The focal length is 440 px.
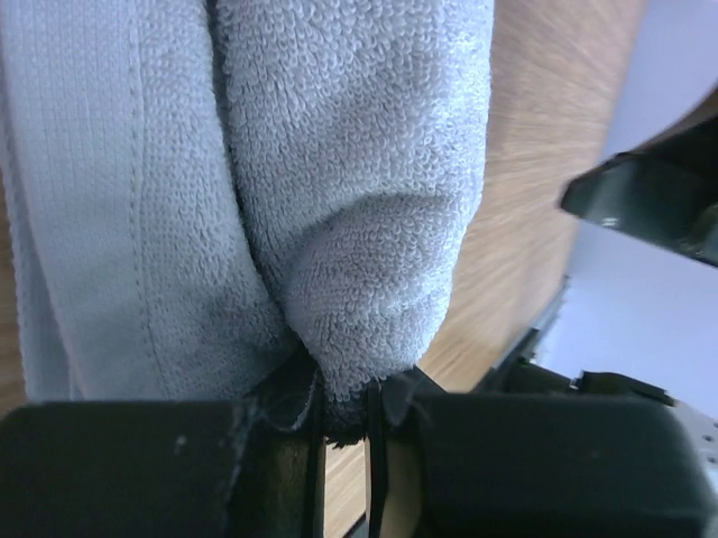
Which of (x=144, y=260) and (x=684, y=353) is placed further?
(x=684, y=353)

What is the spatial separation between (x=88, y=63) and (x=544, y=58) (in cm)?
30.2

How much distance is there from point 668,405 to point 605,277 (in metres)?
0.32

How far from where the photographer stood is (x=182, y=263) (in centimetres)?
8.2

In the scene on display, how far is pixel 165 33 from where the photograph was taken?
2.71 inches

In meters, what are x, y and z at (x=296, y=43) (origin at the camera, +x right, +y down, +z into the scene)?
(-0.011, -0.039, 0.074)

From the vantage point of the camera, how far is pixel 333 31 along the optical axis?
0.246 feet

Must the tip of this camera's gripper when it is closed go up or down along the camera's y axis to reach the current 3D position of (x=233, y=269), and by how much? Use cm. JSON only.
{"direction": "up", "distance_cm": 1.9}

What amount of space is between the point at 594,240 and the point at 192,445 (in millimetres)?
764

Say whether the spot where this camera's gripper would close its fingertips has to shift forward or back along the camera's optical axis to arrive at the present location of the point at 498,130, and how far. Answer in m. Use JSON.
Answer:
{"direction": "forward", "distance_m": 0.112}

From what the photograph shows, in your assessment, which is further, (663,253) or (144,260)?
(663,253)

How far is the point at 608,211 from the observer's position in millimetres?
193

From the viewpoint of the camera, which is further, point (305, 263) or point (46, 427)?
point (305, 263)

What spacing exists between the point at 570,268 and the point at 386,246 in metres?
0.72

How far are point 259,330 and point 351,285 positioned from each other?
2.5cm

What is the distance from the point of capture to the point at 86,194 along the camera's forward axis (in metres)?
0.07

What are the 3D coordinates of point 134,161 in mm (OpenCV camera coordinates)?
(-37, -18, 72)

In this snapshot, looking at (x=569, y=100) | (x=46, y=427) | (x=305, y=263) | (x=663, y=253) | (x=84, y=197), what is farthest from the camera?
(x=663, y=253)

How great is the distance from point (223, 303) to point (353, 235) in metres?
0.03

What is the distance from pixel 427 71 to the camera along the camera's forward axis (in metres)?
0.08

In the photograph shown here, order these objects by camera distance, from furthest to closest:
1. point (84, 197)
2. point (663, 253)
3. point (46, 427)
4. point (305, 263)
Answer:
point (663, 253) → point (305, 263) → point (84, 197) → point (46, 427)

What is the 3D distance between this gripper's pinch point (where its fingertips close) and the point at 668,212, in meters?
0.16

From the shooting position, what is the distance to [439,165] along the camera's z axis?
0.285ft

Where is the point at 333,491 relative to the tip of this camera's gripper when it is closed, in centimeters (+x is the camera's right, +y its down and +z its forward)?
(-1.0, 9.3, 7.3)

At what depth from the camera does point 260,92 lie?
7.8 cm

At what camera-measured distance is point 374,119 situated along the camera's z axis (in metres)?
0.08

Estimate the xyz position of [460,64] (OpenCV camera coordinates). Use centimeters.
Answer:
(1.9, -3.9, 8.3)
